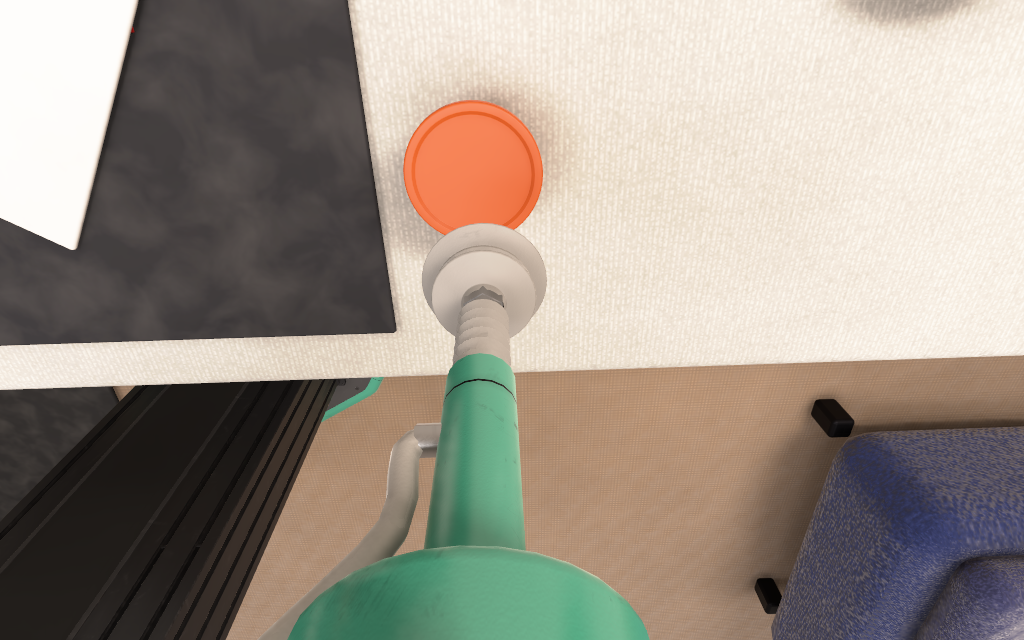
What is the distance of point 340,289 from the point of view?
42.5 cm

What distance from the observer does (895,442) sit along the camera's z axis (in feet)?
3.95

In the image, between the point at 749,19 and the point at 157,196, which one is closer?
the point at 749,19

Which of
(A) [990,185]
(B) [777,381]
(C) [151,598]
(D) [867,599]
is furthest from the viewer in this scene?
(B) [777,381]

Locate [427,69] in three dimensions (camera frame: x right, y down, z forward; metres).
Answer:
(-0.057, -0.168, 0.354)

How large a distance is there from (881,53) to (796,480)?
1.50 m

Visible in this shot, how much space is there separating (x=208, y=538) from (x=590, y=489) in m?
1.16

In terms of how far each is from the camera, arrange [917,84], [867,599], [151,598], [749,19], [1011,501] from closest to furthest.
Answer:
[749,19]
[917,84]
[151,598]
[1011,501]
[867,599]

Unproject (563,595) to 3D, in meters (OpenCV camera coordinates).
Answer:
(0.006, 0.032, 0.061)

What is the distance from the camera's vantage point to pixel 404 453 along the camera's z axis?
11.0cm

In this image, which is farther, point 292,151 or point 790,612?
point 790,612

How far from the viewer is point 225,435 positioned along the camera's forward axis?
74.4 centimetres

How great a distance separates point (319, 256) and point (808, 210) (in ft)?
1.25

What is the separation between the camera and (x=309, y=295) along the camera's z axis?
42.7cm

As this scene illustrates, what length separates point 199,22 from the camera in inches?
13.07

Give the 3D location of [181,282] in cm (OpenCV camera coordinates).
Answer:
(-26.2, -3.0, 41.8)

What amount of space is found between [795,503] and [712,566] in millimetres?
356

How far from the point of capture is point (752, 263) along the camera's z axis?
430 millimetres

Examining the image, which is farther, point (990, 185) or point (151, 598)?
point (151, 598)

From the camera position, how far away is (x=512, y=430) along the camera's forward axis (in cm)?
11.3

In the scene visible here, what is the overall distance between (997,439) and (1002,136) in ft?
3.88

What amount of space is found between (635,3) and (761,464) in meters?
1.50

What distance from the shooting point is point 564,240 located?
16.38 inches
